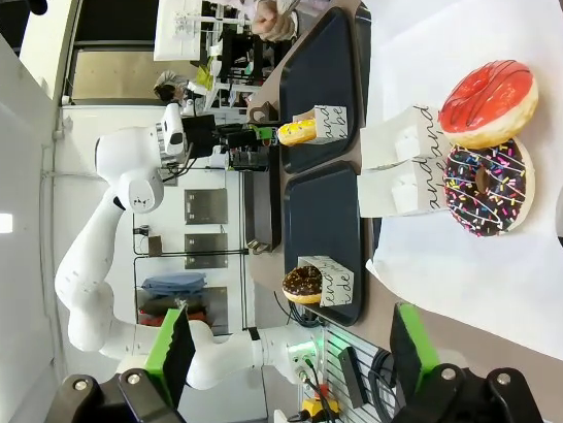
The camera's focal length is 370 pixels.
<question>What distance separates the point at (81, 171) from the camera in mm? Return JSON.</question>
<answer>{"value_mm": 3251}</answer>
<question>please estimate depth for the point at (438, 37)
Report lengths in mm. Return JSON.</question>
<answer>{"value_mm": 355}</answer>
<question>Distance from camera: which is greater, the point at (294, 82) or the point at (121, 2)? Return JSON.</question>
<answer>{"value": "point at (121, 2)"}</answer>
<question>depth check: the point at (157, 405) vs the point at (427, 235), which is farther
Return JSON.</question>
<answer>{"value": "point at (427, 235)"}</answer>
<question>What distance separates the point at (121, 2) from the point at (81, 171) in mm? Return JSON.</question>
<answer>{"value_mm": 1906}</answer>
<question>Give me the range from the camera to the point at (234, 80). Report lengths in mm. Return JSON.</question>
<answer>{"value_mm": 2715}</answer>
